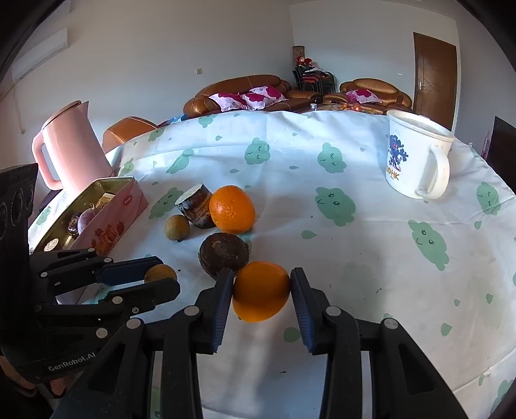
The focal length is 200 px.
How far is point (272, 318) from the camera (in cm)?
12.8
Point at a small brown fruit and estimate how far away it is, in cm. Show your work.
Pixel: (176, 226)
Opposite edges: (177, 214), (177, 240)
Size in the image = 240 - 214 = 26 px
Actual size ≈ 2.6 cm
Distance from the camera = focal length * actual size / size in the image = 200 * 2.6 / 26 = 20.0 cm
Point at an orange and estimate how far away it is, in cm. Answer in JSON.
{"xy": [262, 284], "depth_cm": 10.8}
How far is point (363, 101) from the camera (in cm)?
234.1
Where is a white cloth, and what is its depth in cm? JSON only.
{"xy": [370, 267], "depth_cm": 14.5}
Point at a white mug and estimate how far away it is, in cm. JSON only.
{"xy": [418, 165], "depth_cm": 16.9}
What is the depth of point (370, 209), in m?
0.196
